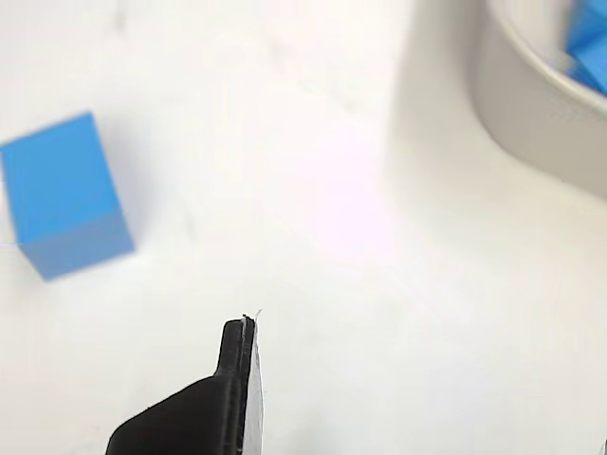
the point at [396, 242] distance from lens ... 0.32 metres
the point at [146, 123] / the point at [258, 61] distance ... 0.07 metres
3D dist the point at [396, 242] to the point at [272, 222] ... 0.06 metres
distance from camera to the point at [272, 222] ... 0.31 metres
